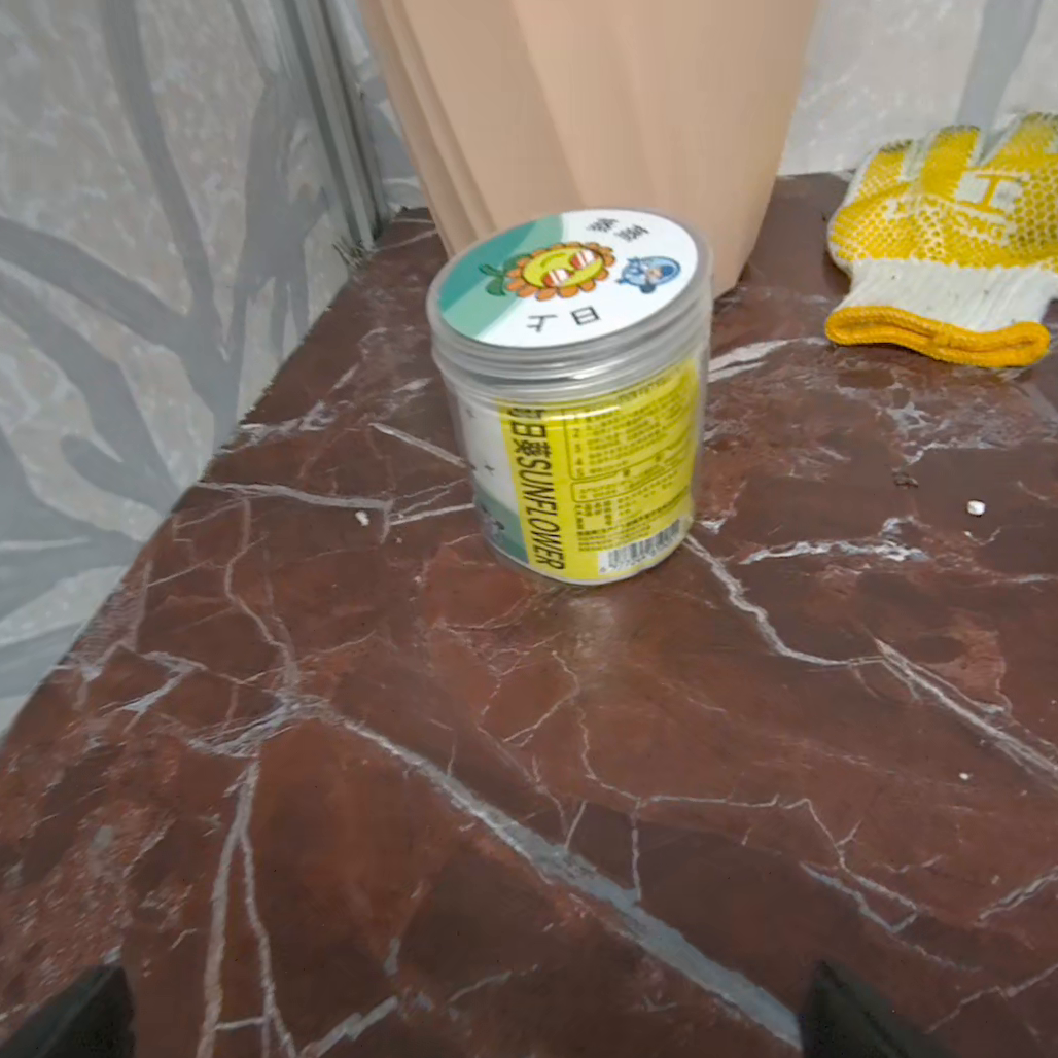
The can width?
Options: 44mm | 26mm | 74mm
74mm
